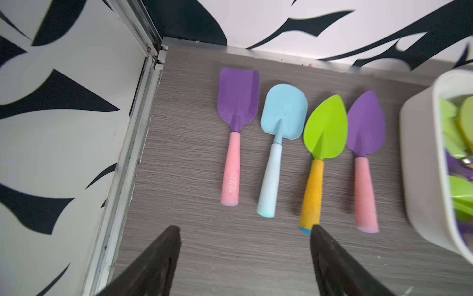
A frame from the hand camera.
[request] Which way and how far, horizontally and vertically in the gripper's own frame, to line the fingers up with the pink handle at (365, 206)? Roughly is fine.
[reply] 18 cm right / 10 cm down
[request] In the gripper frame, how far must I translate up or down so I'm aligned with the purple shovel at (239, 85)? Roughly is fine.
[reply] 4 cm up
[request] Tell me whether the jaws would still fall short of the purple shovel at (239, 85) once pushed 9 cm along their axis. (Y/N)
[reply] Y
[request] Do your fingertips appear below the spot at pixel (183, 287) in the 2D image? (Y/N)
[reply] N
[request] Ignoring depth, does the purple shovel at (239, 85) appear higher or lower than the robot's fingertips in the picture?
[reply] higher
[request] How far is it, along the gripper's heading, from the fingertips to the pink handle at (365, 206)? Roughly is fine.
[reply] 11 cm
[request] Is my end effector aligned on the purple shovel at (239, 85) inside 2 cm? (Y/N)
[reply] N
